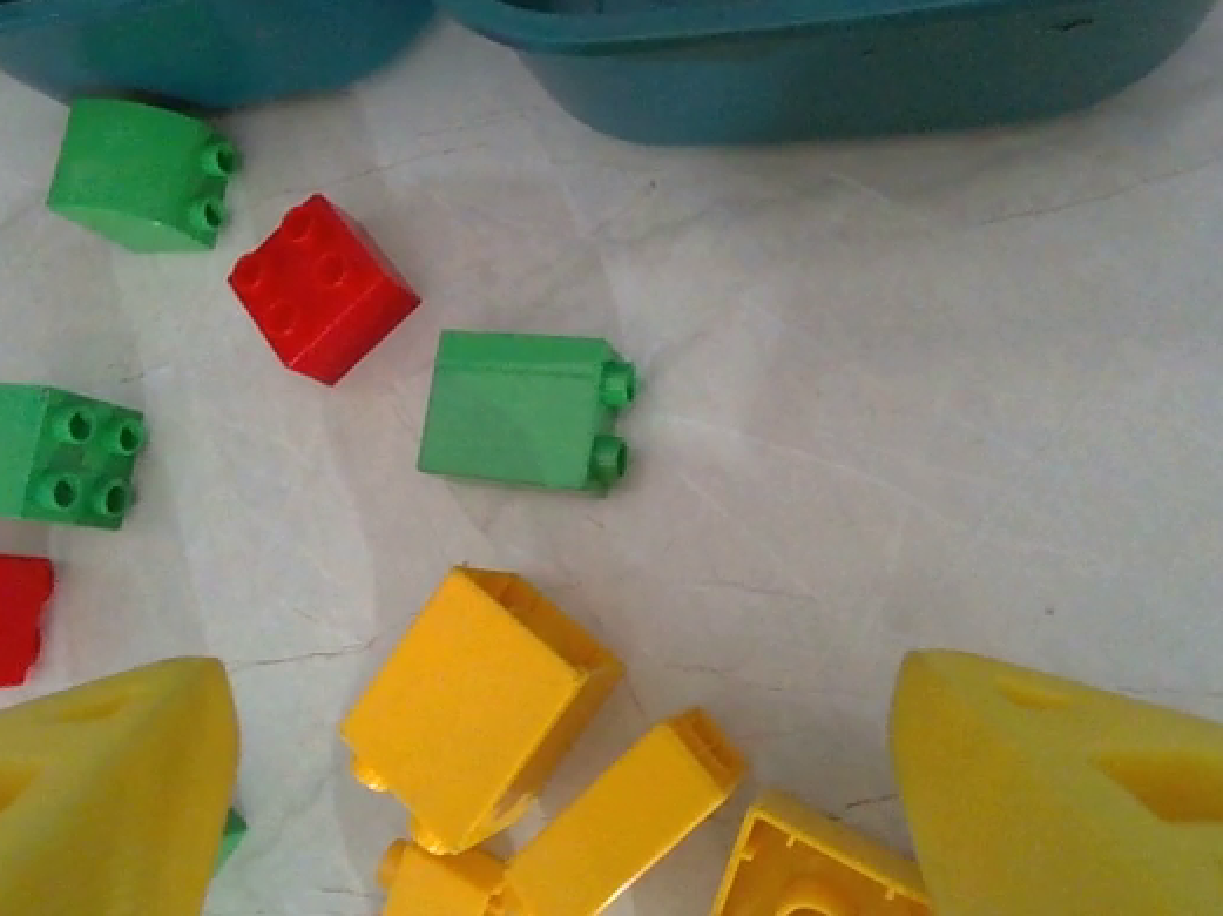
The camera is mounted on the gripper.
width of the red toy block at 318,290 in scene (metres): 0.04
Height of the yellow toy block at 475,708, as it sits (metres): 0.03
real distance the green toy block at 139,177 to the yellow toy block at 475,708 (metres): 0.16
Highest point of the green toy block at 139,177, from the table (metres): 0.03
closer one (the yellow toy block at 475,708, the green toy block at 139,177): yellow toy block
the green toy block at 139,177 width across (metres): 0.04
